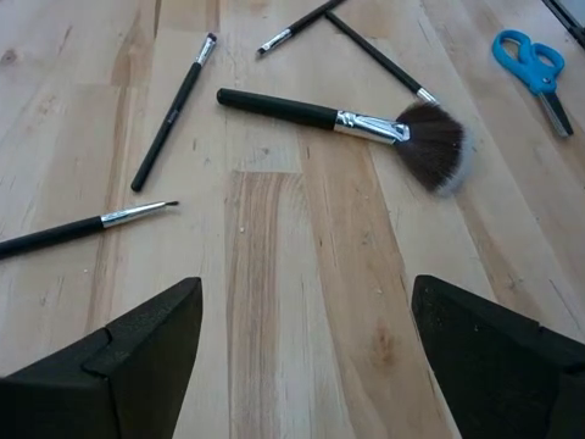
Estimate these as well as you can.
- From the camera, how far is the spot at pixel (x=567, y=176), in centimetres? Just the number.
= 25.2
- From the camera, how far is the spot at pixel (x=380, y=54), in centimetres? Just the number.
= 28.7
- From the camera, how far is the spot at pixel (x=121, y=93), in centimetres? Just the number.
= 22.4
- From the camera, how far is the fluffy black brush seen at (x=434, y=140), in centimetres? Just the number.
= 22.9
